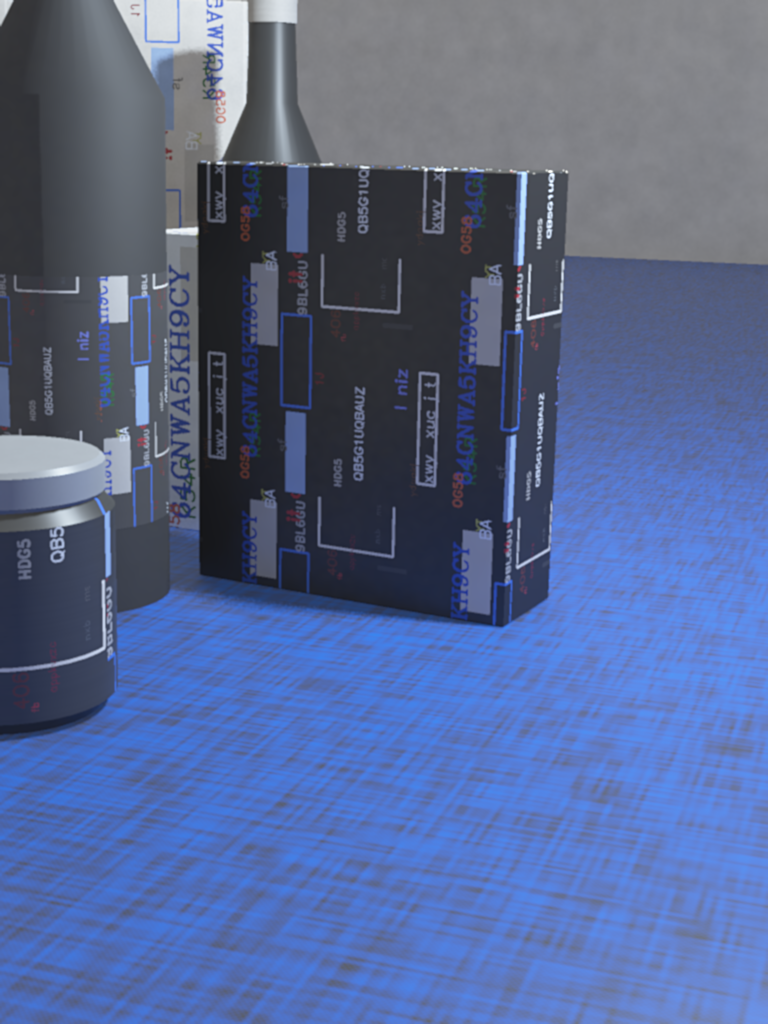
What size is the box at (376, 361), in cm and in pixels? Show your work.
Physical span ≈ 20.4 cm
Opposite edges: (369, 603), (383, 165)
Span in pixels = √((383 − 369)² + (603 − 165)²) = 438 px
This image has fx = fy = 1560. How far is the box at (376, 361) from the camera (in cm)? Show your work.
Depth = focal length × physical span / span in pixels = 1560 × 20.4 / 438 = 72.7 cm
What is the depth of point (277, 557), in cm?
76.7
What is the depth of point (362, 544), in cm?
74.3
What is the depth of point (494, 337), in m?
0.691
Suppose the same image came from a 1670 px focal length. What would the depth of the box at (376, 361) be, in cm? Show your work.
Depth = focal length × physical span / span in pixels = 1670 × 20.4 / 438 = 77.8 cm
